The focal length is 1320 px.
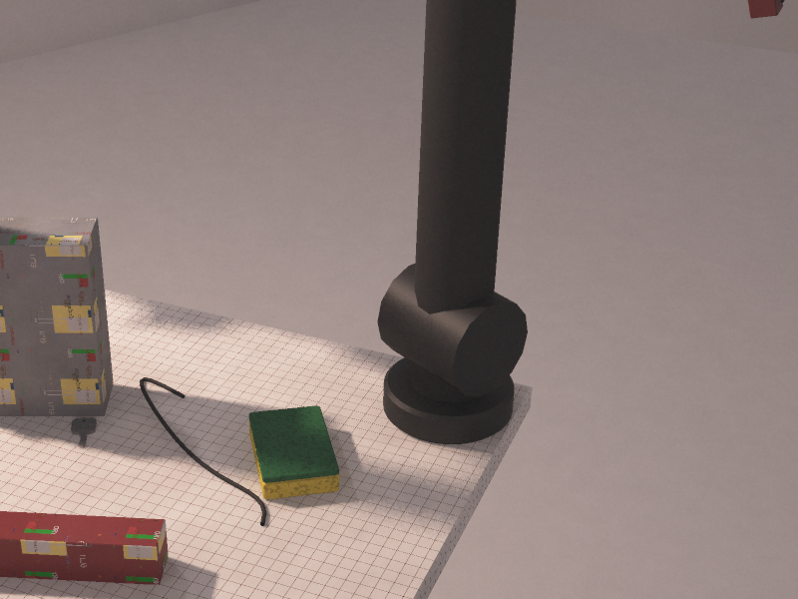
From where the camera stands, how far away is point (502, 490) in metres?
2.752

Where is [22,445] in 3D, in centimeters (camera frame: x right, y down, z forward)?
(-38.1, 14.8, 133.2)

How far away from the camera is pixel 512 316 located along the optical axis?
1.326m

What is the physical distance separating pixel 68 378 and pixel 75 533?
0.808 ft

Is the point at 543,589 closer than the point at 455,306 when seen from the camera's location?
No

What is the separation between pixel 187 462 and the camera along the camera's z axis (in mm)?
1315

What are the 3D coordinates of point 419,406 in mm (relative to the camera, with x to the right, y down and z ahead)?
(21, 110, 1350)

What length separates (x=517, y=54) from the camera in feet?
16.952

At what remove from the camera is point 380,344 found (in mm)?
3245

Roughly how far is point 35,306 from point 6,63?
3.875 metres

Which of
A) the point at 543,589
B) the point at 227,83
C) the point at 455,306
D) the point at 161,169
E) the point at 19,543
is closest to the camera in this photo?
the point at 19,543

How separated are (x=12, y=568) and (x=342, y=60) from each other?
4063 mm

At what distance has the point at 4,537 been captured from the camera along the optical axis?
44.98 inches

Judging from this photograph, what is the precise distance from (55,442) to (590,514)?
5.151ft

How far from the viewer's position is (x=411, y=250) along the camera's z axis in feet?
12.111

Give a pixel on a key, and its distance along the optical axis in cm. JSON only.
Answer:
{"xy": [83, 428], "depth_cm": 135.4}

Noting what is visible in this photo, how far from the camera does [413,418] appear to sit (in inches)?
53.06

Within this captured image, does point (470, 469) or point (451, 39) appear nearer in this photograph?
point (451, 39)
